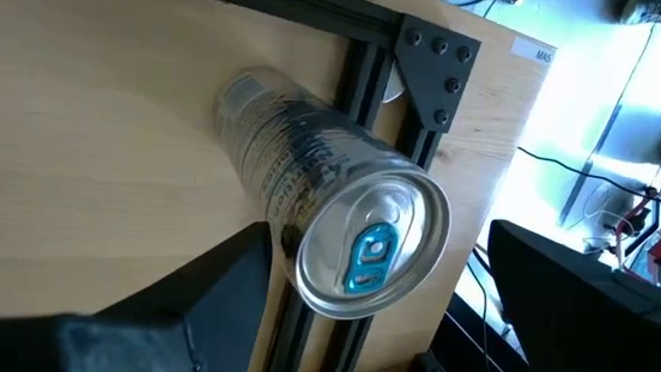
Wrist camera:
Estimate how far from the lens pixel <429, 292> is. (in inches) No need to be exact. 14in
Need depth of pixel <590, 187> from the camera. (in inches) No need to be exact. 96in
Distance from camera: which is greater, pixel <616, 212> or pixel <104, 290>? pixel <616, 212>
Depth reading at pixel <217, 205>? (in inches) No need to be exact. 9in
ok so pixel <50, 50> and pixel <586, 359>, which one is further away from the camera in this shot pixel <50, 50>
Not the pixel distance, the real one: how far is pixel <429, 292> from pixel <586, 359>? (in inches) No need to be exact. 12in
